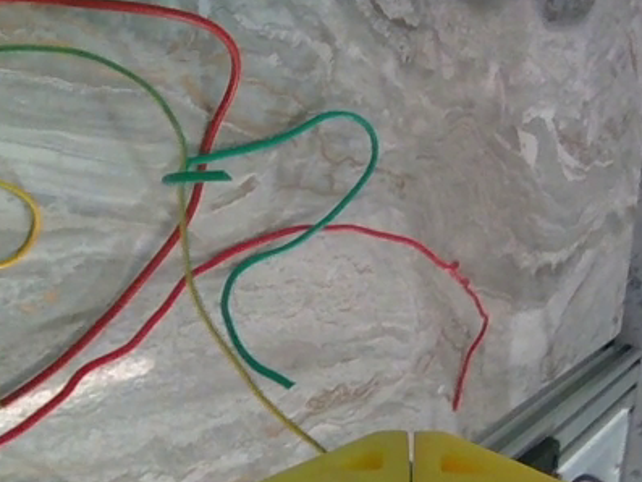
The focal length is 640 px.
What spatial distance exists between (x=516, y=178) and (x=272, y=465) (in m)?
0.237

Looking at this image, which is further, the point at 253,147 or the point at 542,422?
the point at 542,422

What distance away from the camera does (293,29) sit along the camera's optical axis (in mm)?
263

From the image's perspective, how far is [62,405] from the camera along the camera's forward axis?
0.749 feet

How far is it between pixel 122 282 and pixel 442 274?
198mm

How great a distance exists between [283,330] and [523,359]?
0.825 ft

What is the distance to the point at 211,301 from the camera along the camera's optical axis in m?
0.262

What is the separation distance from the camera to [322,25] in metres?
0.273

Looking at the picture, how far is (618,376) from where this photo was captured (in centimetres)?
64.0

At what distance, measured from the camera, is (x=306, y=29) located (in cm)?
26.8

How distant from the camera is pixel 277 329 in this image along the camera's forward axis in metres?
0.290

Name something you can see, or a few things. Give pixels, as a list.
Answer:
- olive strand [299,432]
- red strand [233,68]
- green strand [343,115]

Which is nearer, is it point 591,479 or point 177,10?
point 177,10

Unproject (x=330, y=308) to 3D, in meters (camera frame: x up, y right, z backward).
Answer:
(-0.033, 0.005, -0.312)

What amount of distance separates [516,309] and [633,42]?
25.6 cm

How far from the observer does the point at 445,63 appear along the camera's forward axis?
0.336 metres

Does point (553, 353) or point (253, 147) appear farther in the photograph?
point (553, 353)

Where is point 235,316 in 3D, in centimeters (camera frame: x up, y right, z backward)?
(-3.1, -3.5, -27.2)
